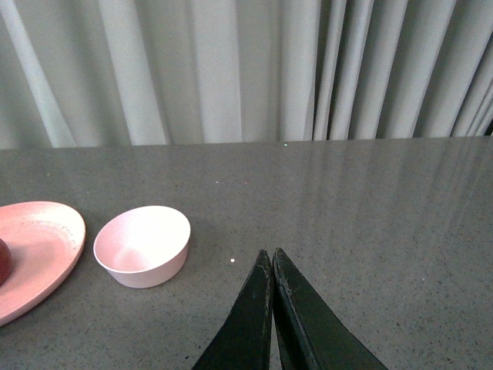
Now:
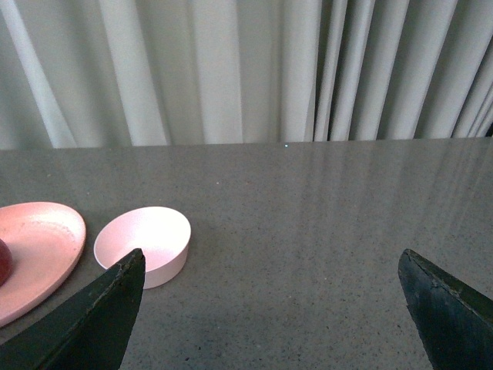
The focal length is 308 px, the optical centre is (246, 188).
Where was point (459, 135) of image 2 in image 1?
[458, 133]
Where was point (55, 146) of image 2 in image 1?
[54, 146]
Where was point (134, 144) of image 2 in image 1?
[133, 143]
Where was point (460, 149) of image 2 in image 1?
[459, 148]
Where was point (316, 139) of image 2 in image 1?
[316, 138]
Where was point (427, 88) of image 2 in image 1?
[426, 87]
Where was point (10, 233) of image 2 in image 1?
[9, 233]
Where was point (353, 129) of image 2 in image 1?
[352, 128]
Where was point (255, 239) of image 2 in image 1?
[254, 238]
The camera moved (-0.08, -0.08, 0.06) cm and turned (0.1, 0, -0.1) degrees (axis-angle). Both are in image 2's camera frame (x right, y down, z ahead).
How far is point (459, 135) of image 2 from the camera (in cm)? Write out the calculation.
Same point in image 1: (458, 133)
Lens distortion: small
Corrected for the turn = (458, 133) rotated by (-0.1, 0, 0.1) degrees = (458, 134)
Parallax in x = 458 - 459 = -1 px, too small to triangulate
Estimated depth ≈ 71.2 cm
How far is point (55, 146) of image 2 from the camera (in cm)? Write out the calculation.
Same point in image 1: (54, 146)
Lens distortion: small
Corrected for the turn = (54, 146) rotated by (-0.1, 0, 0.1) degrees = (54, 146)
Parallax in x = 54 - 55 = -1 px, too small to triangulate
Estimated depth ≈ 73.0 cm
